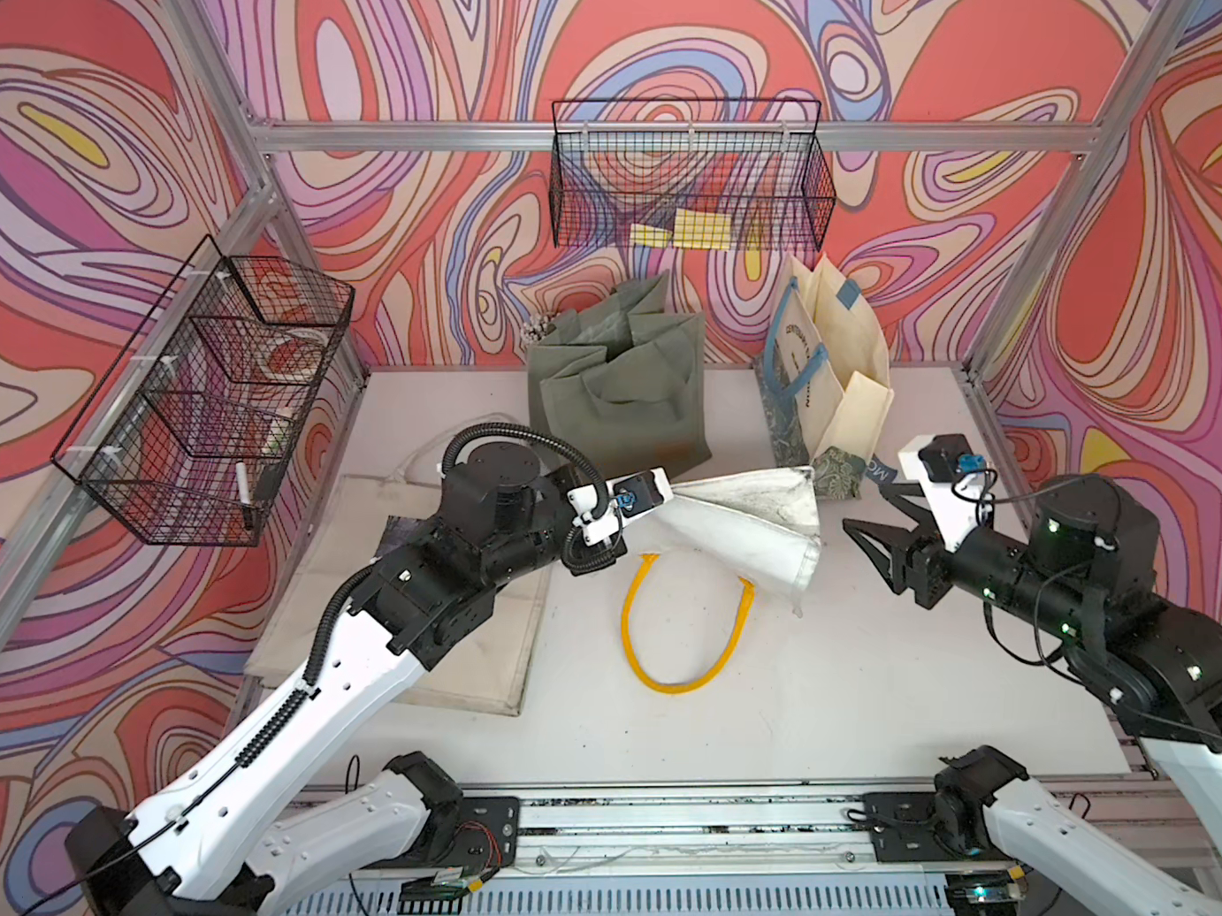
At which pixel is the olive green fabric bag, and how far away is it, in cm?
(616, 375), 84.3 cm
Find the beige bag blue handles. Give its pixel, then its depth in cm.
(825, 386), 92.1 cm
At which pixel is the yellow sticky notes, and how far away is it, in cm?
(702, 228), 93.6 cm
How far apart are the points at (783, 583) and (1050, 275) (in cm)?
77.5
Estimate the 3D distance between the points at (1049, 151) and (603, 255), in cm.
68.7
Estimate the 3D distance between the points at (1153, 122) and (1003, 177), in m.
0.183
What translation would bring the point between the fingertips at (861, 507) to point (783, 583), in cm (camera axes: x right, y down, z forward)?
-6.6, 8.5, 4.4
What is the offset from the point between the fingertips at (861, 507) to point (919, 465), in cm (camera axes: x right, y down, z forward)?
0.9, -4.6, -10.8
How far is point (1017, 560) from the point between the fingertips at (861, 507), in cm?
14.5
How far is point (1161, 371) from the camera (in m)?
0.821
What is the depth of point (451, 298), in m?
1.157
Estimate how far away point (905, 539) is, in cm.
54.3
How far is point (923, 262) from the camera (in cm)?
110.6
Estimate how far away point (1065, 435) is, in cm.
101.9
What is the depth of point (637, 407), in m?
0.950
